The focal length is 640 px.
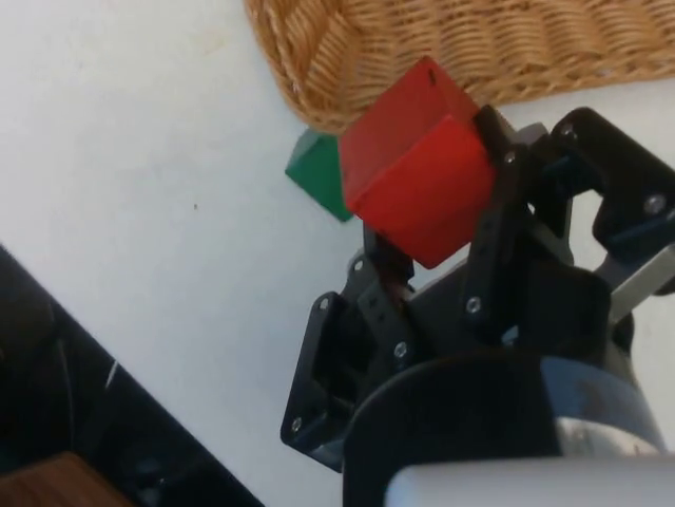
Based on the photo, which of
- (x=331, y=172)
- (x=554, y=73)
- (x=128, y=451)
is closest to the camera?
(x=554, y=73)

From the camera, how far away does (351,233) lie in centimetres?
45.0

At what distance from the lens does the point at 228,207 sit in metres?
0.453

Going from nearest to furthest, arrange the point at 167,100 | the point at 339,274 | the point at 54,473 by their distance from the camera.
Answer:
the point at 167,100, the point at 339,274, the point at 54,473

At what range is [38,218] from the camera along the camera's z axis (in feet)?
1.584

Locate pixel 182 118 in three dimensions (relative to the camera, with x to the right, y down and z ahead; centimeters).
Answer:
(-10.2, -9.5, 41.8)

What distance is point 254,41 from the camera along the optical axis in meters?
0.382

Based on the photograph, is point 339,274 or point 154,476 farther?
point 154,476

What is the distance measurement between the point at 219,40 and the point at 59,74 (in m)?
0.111

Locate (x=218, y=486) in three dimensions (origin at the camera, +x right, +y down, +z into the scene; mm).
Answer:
(-302, 552, 1613)

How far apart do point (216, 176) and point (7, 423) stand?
1.099 metres

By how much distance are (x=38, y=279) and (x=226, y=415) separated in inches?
7.77

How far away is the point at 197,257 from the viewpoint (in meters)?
0.482

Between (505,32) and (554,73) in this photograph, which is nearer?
(554,73)

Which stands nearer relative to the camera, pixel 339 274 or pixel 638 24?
pixel 638 24

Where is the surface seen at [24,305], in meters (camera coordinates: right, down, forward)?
(-0.671, 0.087, 1.380)

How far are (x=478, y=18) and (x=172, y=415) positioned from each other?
0.434 m

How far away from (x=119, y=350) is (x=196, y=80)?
0.859 ft

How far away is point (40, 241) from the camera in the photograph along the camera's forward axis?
1.627 ft

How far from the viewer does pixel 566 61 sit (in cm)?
31.1

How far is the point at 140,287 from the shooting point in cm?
50.8

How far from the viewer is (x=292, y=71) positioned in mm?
325

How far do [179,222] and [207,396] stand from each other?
18.3 centimetres
